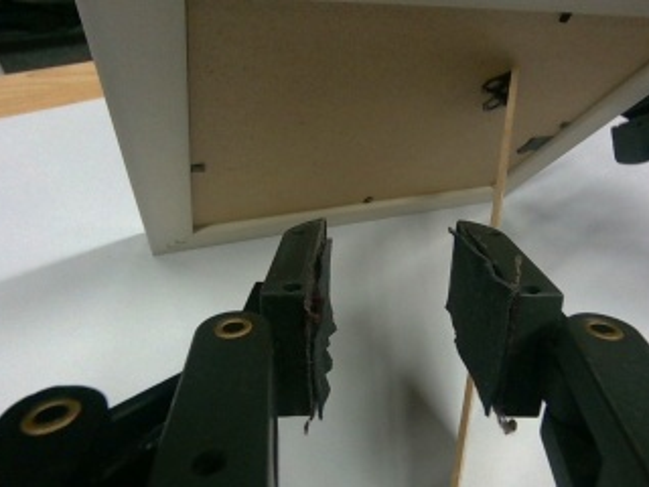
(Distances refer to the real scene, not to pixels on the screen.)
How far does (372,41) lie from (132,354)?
0.579 ft

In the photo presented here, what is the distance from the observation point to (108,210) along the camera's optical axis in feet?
0.908

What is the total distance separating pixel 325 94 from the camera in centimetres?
16.3

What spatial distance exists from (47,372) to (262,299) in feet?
0.581

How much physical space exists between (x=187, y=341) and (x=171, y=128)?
11.4cm

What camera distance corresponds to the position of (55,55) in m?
1.562

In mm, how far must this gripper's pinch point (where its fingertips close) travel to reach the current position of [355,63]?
76

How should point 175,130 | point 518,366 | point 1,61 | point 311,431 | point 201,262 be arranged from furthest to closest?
point 1,61
point 201,262
point 311,431
point 175,130
point 518,366

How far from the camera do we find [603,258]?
30.7cm

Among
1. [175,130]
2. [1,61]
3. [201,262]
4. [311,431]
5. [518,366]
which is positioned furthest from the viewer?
[1,61]

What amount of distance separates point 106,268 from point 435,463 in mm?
197

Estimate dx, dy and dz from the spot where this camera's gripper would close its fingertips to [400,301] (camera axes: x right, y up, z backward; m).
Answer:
(0.028, -0.032, -0.147)

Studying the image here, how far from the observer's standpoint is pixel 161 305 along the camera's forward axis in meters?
0.237

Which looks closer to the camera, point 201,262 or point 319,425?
point 319,425

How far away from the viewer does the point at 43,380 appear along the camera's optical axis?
203mm

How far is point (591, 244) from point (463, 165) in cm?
13.6

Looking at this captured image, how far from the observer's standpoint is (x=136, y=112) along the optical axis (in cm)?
14.1

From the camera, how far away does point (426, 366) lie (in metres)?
0.231

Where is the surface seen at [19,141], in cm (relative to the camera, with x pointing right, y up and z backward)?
(-20.5, 6.9, -30.8)

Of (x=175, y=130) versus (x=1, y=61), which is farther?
(x=1, y=61)

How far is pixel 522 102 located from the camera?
0.660 ft

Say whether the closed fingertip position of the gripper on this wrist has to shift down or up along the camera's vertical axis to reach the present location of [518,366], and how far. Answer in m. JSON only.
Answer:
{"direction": "down", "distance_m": 0.020}

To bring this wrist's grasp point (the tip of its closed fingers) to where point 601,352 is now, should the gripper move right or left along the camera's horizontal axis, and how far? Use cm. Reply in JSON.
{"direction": "right", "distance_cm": 2.4}

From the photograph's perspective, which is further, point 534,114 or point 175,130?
point 534,114

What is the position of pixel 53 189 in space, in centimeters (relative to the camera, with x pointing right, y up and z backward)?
(-16.7, 3.3, -28.2)

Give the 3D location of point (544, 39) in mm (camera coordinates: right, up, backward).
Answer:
(82, 76, -159)

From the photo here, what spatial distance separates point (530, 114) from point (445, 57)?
0.083 m
